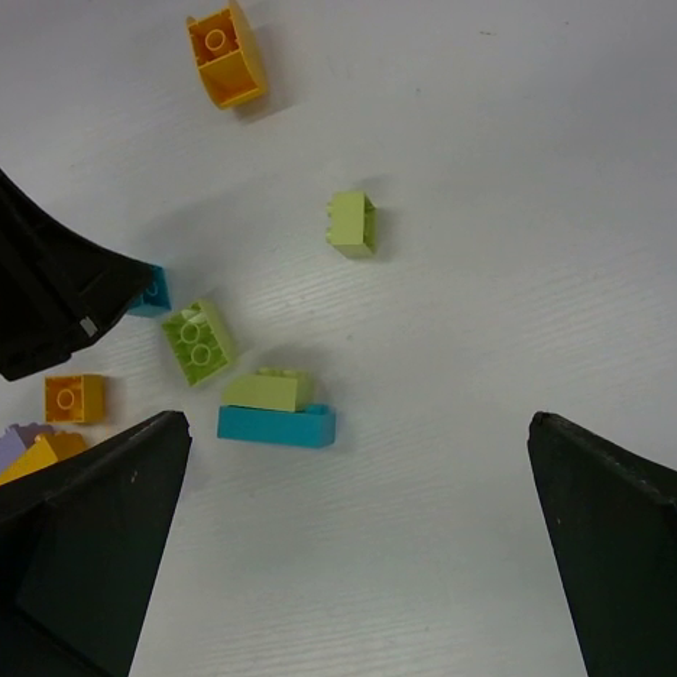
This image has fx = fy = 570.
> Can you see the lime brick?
yes
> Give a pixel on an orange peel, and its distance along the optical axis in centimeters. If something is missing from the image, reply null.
null
